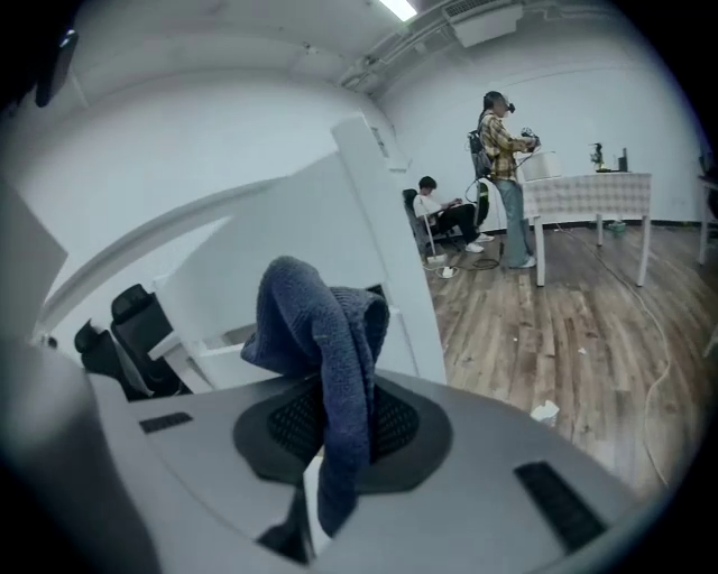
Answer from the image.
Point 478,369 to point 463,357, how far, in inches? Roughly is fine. 4
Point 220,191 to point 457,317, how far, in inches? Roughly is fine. 74
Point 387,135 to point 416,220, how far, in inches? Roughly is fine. 58
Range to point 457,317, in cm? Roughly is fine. 101
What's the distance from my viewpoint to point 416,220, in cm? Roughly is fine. 232
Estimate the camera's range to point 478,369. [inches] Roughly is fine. 26
